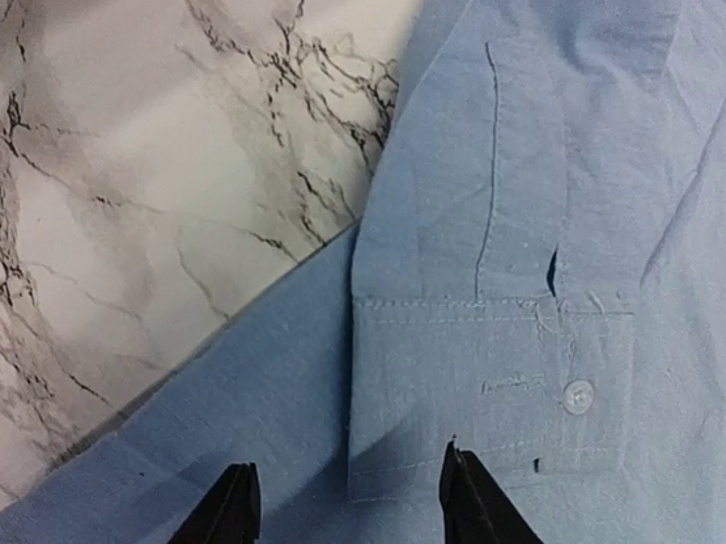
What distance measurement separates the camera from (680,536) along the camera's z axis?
0.151 meters

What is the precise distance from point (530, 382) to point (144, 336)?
11.8cm

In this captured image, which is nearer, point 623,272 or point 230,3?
point 230,3

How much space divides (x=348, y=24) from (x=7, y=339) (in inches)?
5.99

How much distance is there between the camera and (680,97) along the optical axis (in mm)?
183

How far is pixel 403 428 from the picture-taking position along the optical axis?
0.120 metres

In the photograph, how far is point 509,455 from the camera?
130 mm

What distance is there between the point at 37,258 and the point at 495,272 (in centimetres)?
13.8

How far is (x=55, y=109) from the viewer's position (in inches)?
4.45

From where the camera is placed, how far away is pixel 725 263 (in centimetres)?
17.6

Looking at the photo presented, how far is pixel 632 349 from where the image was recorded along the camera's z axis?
151mm

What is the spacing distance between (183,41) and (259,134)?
44 millimetres

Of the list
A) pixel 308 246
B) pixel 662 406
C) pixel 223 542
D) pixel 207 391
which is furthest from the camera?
pixel 662 406

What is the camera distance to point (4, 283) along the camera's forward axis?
0.337ft

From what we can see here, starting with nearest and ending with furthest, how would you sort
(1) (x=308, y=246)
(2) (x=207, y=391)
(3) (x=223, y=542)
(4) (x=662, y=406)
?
(3) (x=223, y=542), (2) (x=207, y=391), (1) (x=308, y=246), (4) (x=662, y=406)

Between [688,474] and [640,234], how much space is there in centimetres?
11.2

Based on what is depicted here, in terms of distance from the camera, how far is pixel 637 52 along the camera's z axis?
0.148 metres

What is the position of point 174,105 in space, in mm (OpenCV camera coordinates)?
(-58, -51, 124)

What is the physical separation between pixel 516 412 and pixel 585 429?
35 mm

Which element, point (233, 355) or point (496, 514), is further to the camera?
point (233, 355)

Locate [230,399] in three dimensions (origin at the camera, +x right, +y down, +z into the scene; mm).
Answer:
(-32, 32, 106)

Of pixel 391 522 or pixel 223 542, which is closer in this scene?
pixel 223 542

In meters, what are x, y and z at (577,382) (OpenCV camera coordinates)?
(0.075, 0.039, 0.143)
